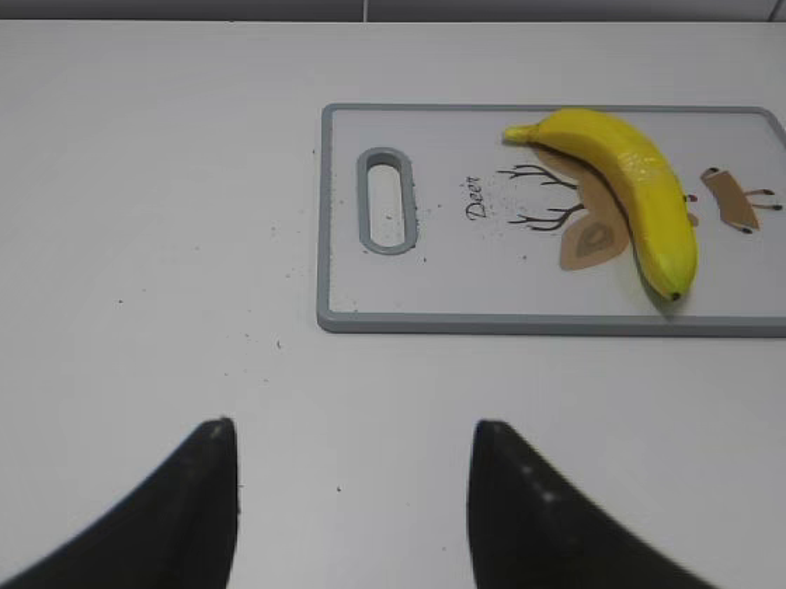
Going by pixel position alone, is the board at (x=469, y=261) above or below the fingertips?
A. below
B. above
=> B
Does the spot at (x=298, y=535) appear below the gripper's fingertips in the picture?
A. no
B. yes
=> B
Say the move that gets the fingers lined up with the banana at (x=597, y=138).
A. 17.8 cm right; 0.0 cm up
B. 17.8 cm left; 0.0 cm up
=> A
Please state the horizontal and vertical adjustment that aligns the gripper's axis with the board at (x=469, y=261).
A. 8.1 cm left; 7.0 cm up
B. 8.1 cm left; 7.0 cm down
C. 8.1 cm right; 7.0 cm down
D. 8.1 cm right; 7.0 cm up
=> C
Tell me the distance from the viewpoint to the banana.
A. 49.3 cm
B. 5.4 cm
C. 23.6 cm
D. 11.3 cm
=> A
